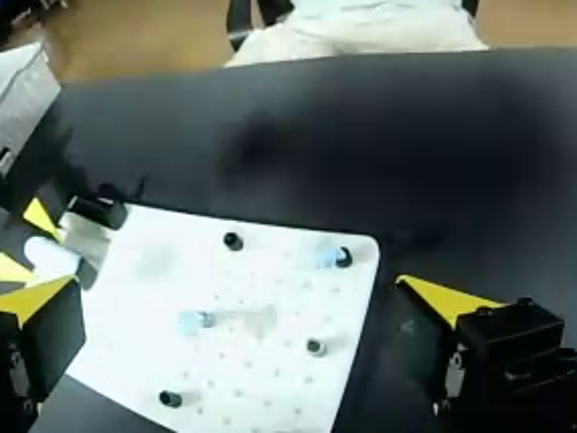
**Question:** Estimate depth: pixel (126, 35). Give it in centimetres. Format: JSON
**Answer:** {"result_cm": 212.9}

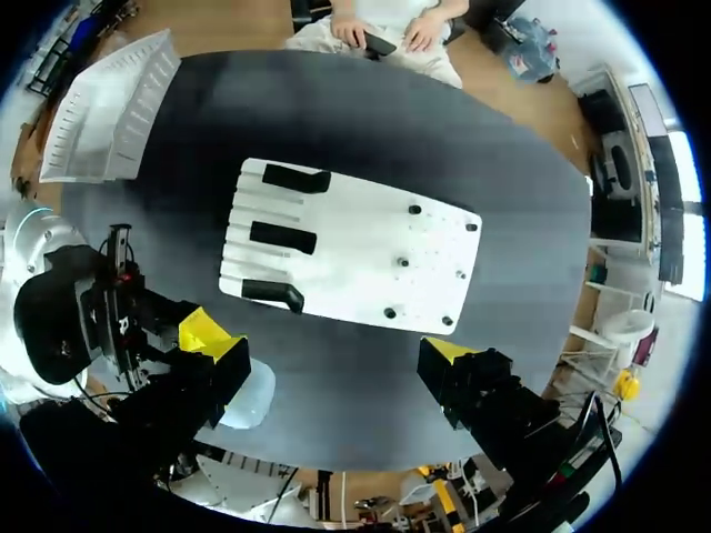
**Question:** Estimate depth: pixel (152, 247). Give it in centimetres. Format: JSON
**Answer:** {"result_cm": 23.9}

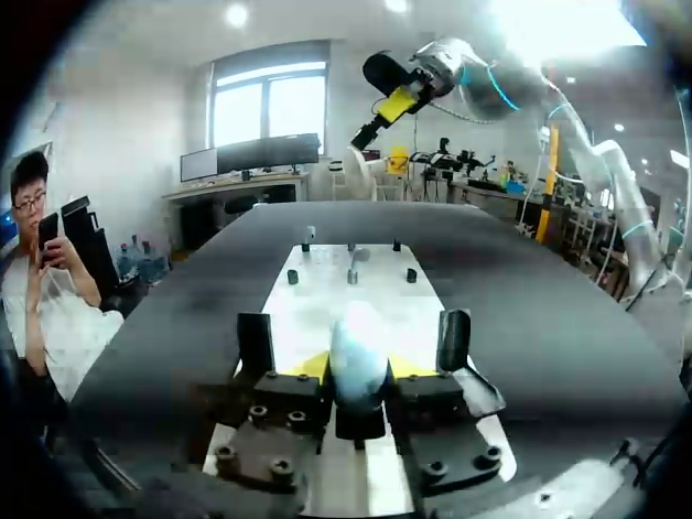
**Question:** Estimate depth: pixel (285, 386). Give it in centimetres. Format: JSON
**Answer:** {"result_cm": 7.2}

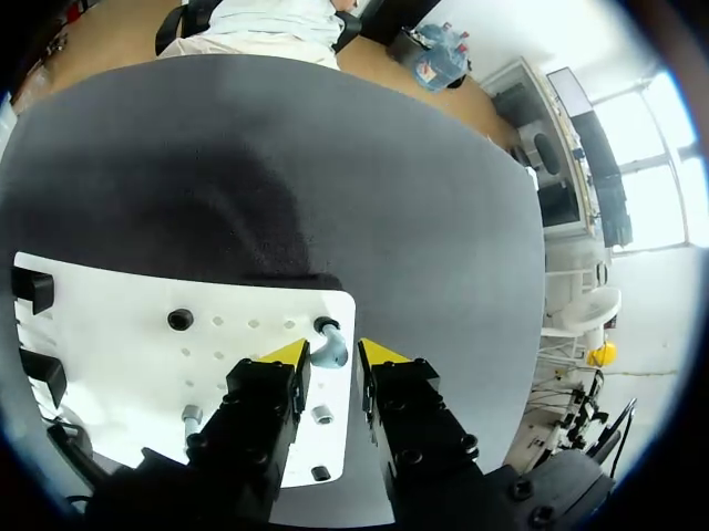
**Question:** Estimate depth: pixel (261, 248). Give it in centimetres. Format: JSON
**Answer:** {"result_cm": 13.0}

